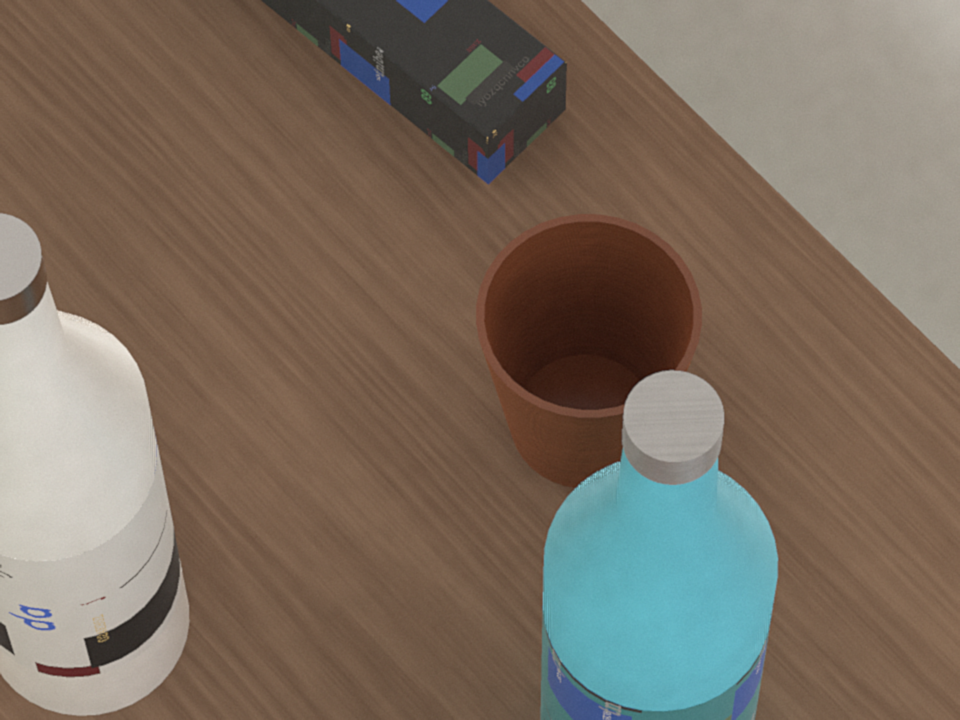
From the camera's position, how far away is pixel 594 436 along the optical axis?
4.716 feet

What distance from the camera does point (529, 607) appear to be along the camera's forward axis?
148.3 centimetres

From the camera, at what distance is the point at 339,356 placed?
5.013ft

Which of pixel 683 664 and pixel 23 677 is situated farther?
pixel 23 677

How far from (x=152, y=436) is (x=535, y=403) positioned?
0.156 meters

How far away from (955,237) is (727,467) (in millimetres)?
325

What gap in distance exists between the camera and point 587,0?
1.967 metres

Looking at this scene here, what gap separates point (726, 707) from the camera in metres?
1.326

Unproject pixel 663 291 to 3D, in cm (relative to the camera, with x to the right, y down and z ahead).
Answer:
(6.7, -2.5, 146.1)

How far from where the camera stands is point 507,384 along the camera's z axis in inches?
55.93

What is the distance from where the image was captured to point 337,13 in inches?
60.91

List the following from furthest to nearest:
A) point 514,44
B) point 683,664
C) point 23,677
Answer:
1. point 514,44
2. point 23,677
3. point 683,664

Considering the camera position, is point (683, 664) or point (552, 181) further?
point (552, 181)

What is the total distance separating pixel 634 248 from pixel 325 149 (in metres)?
0.167

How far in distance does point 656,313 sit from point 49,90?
273mm

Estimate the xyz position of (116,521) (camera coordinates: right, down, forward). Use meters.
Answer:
(-0.121, 0.054, 1.327)

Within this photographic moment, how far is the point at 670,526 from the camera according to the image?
122.3 cm
